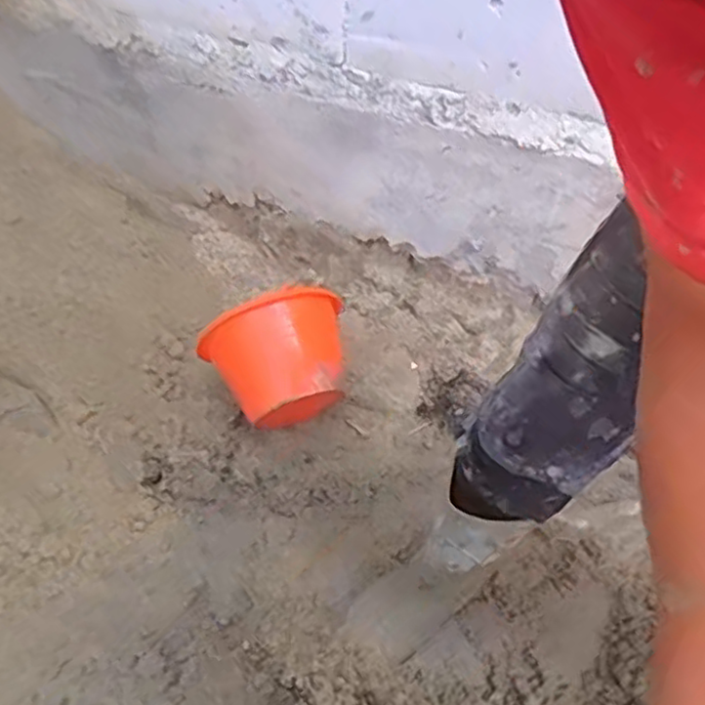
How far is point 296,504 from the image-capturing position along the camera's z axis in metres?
1.072

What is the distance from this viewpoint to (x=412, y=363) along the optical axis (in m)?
1.277

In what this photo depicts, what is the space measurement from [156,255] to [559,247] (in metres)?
0.726

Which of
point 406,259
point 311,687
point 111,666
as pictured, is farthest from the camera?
point 406,259

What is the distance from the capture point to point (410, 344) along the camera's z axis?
50.63 inches

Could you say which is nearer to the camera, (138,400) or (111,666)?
(111,666)

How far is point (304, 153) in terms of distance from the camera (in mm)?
1203

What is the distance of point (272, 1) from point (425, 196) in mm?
375

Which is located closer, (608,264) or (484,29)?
(608,264)

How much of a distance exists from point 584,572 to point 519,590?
9.9 cm

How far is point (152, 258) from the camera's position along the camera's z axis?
4.337ft

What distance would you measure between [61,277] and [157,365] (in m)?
0.222

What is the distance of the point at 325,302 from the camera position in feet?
3.532

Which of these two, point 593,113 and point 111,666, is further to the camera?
point 593,113

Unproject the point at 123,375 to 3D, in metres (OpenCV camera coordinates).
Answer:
(-0.382, 0.039, 1.156)

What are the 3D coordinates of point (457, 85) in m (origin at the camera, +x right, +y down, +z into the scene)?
(0.154, -0.392, 1.061)

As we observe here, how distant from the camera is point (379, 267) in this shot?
1.289m

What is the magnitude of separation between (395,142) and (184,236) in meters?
0.468

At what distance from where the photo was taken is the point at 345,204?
1236mm

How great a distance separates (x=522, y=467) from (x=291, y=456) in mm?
570

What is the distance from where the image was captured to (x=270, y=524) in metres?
1.049

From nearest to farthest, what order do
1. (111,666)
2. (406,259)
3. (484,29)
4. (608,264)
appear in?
(608,264)
(111,666)
(484,29)
(406,259)

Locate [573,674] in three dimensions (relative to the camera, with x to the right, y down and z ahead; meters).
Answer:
(0.298, 0.434, 0.922)
